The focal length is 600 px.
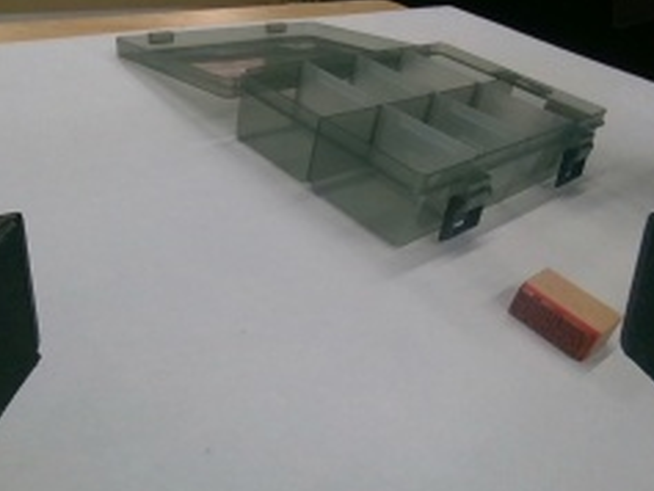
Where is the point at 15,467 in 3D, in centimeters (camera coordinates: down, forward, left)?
(6.2, 15.9, 8.6)

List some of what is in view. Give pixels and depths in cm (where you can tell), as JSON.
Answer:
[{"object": "box", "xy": [398, 142]}, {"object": "block", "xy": [567, 307], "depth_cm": 25.4}]

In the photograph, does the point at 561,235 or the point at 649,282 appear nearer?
the point at 649,282

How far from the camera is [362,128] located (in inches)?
12.65

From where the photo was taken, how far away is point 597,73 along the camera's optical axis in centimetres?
62.1

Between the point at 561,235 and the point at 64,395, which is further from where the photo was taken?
the point at 561,235

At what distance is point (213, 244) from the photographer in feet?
0.860

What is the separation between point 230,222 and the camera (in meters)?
0.278

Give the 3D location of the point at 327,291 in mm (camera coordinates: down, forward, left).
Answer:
(19, 253, 1)

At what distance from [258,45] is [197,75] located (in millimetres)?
141

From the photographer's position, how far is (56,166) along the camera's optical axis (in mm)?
285

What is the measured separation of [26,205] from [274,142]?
0.434 ft

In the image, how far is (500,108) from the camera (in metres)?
0.383

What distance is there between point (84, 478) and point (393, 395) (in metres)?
0.104

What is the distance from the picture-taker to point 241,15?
635 millimetres

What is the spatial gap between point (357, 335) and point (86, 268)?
110 mm

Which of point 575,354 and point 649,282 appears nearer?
point 649,282

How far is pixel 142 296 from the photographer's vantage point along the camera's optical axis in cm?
22.5
